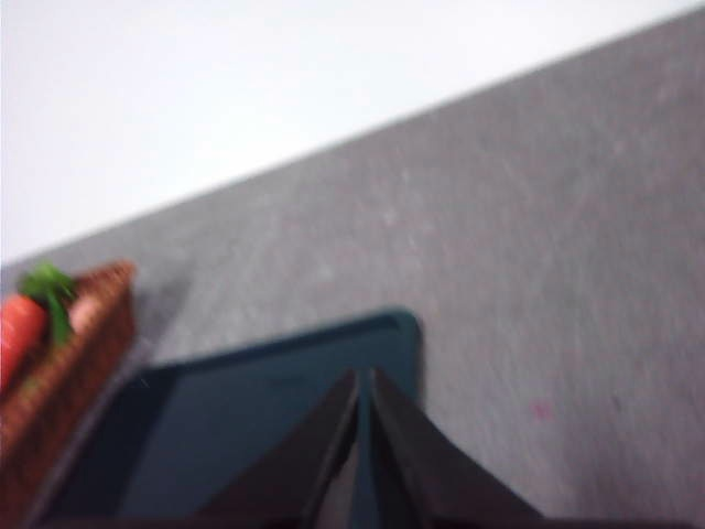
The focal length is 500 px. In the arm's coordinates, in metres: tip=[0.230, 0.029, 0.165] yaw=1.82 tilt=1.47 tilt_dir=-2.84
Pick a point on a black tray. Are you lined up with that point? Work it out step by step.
Black tray: at (220, 425)
Where the gripper would land if it went straight down: below the image
Error right in the image ≈ -0.159 m
Error up in the image ≈ 0.153 m
Image right, in the arm's axes = (cos(yaw), sin(yaw)) = (cos(1.82), sin(1.82)) = (-0.247, 0.969)
Image up, in the arm's axes = (-sin(yaw), cos(yaw)) = (-0.969, -0.247)
Move = error right × image right + error up × image up = -0.159 × (-0.247, 0.969) + 0.153 × (-0.969, -0.247) = (-0.109, -0.192) m
Target = tip + move = (0.230, 0.029) + (-0.109, -0.192) = (0.121, -0.163) m
Distance to move = √((-0.109)² + (-0.192)²) = 0.221 m
Lined up (within 0.02 m)? 0.221 ≥ 0.02, so no
